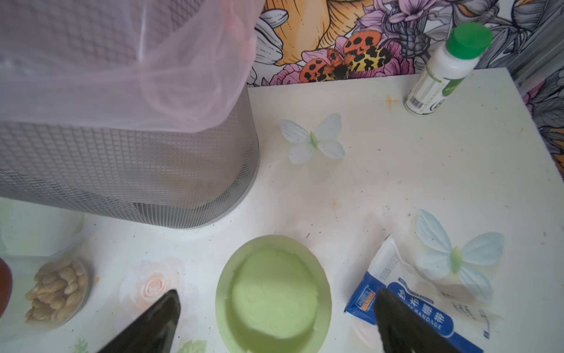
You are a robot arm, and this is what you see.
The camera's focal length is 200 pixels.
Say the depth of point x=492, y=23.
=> 0.294 meters
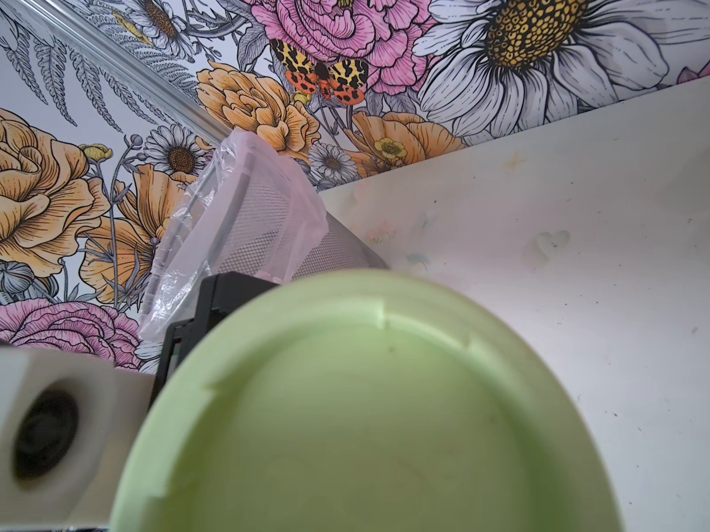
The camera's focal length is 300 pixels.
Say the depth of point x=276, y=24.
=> 0.436 meters
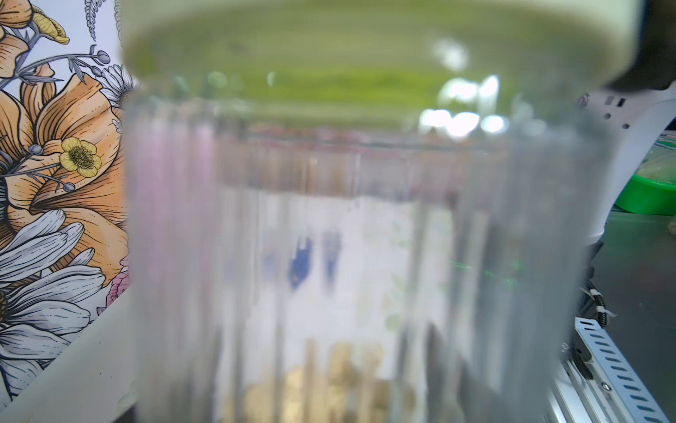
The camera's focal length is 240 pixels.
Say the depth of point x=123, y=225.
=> 0.490 meters
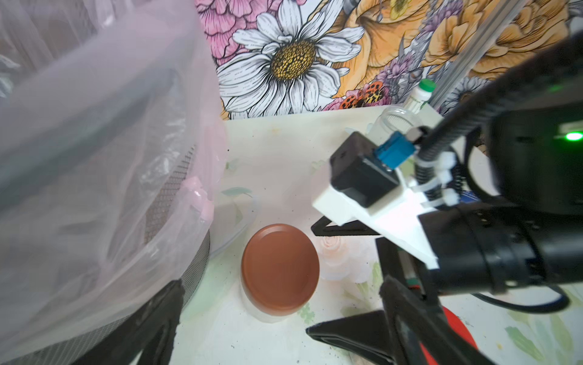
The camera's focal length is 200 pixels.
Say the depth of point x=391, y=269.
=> 0.142 meters
